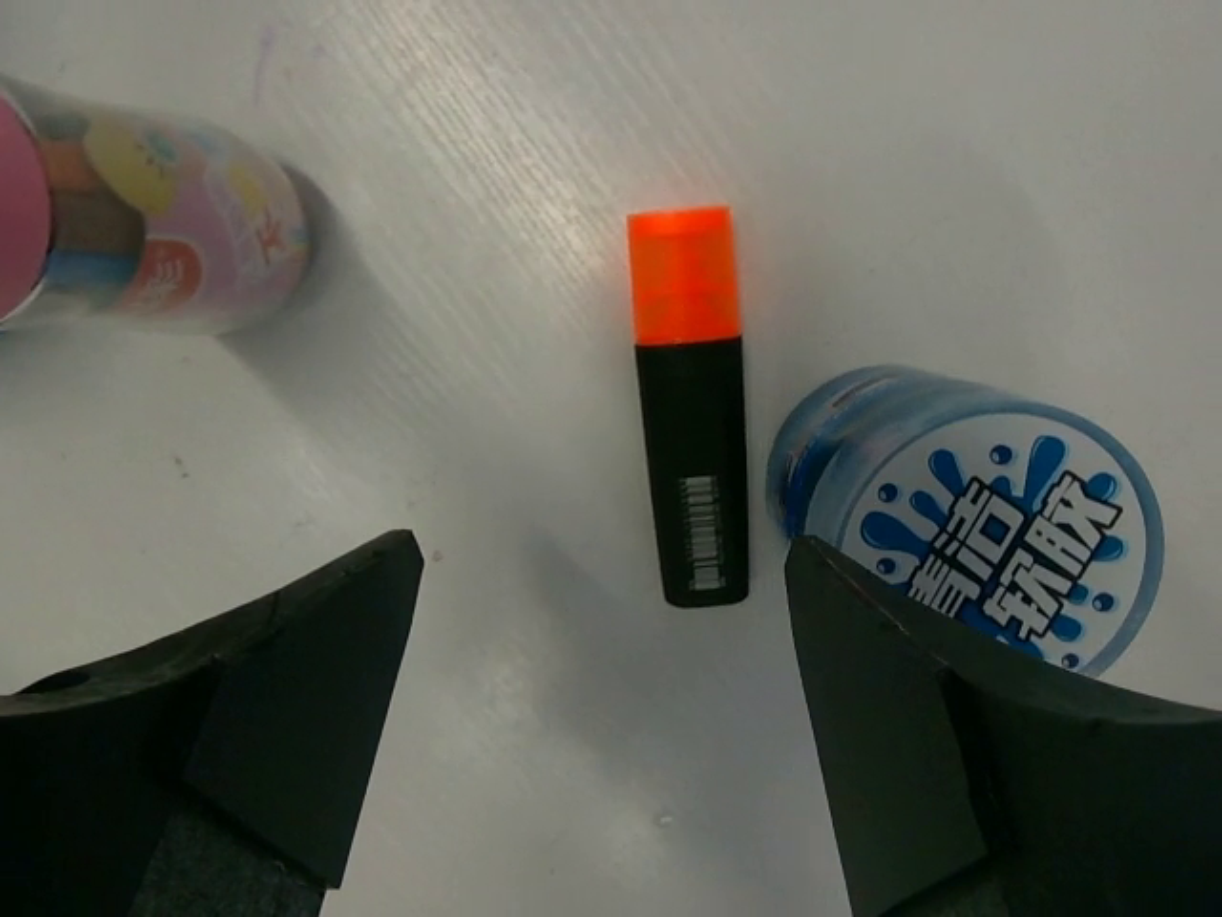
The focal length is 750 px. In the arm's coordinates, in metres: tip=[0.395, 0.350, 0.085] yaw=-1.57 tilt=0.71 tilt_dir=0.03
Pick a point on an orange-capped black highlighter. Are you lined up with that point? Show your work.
Orange-capped black highlighter: pixel (690, 430)
Spot straight below the gripper: (614, 485)
Gap right in the image ≈ 0.020 m
Gap up in the image ≈ 0.018 m
Image right, in the arm's axes = (cos(yaw), sin(yaw)) = (cos(-1.57), sin(-1.57)) = (0.001, -1.000)
Image up, in the arm's axes = (-sin(yaw), cos(yaw)) = (1.000, 0.001)
Move = gap right × image right + gap up × image up = 0.020 × (0.001, -1.000) + 0.018 × (1.000, 0.001) = (0.018, -0.020) m
Target = tip + move = (0.395, 0.350) + (0.018, -0.020) = (0.413, 0.330) m
Length of the move = √(0.018² + (-0.020)²) = 0.027 m
Lined up (within 0.02 m)? 0.027 ≥ 0.02, so no
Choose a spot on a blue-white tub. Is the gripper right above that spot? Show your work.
Blue-white tub: pixel (974, 516)
Spot straight below the gripper: (614, 485)
Gap right in the image ≈ 0.071 m
Gap up in the image ≈ 0.009 m (measured in the arm's xy plane; from this camera angle, the point appears below the landing spot)
Image right, in the arm's axes = (cos(yaw), sin(yaw)) = (cos(-1.57), sin(-1.57)) = (0.001, -1.000)
Image up, in the arm's axes = (-sin(yaw), cos(yaw)) = (1.000, 0.001)
Move = gap right × image right + gap up × image up = 0.071 × (0.001, -1.000) + 0.009 × (1.000, 0.001) = (0.009, -0.071) m
Target = tip + move = (0.395, 0.350) + (0.009, -0.071) = (0.404, 0.279) m
Length of the move = √(0.009² + (-0.071)²) = 0.072 m
Lined up (within 0.02 m)? 0.072 ≥ 0.02, so no
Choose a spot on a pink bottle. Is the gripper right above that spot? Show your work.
Pink bottle: pixel (153, 220)
Spot straight below the gripper: (614, 485)
Gap right in the image ≈ -0.081 m
Gap up in the image ≈ 0.063 m
Image right, in the arm's axes = (cos(yaw), sin(yaw)) = (cos(-1.57), sin(-1.57)) = (0.001, -1.000)
Image up, in the arm's axes = (-sin(yaw), cos(yaw)) = (1.000, 0.001)
Move = gap right × image right + gap up × image up = -0.081 × (0.001, -1.000) + 0.063 × (1.000, 0.001) = (0.063, 0.081) m
Target = tip + move = (0.395, 0.350) + (0.063, 0.081) = (0.458, 0.431) m
Length of the move = √(0.063² + 0.081²) = 0.103 m
Lined up (within 0.02 m)? 0.103 ≥ 0.02, so no
